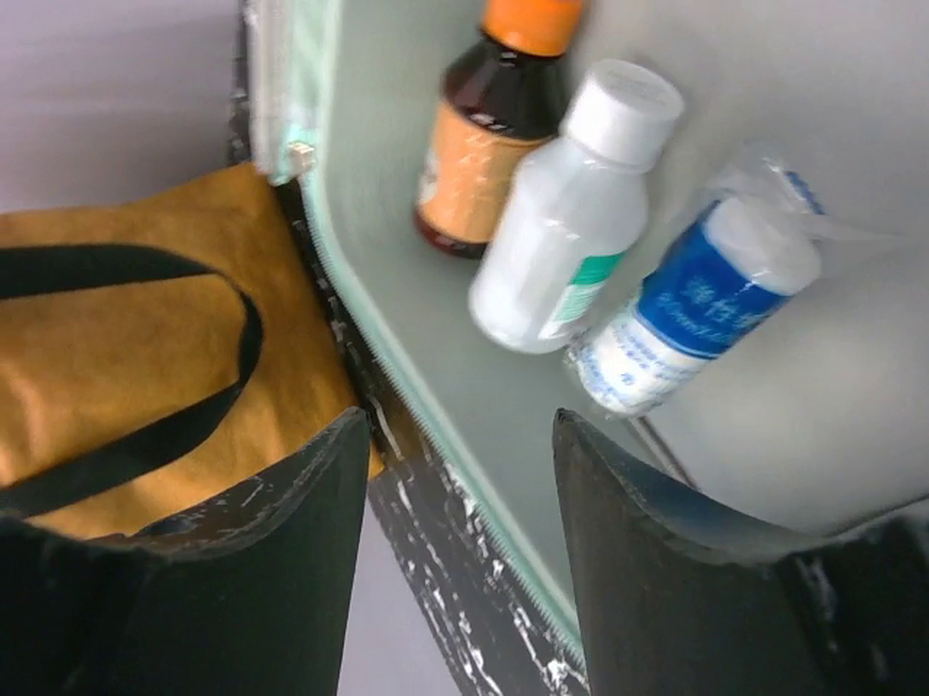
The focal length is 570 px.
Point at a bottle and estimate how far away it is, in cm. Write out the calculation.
Position in the image: (575, 213)
Endpoints: (520, 351), (633, 65)
Size in pixels = √((633 - 520)² + (351 - 65)²) = 308 px
Real size ≈ 10.2 cm
Distance from the camera = focal length × real size / size in pixels = 570 × 10.2 / 308 = 18.9 cm
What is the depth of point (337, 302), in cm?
49.2
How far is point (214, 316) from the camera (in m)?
0.437
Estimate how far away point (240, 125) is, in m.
0.529
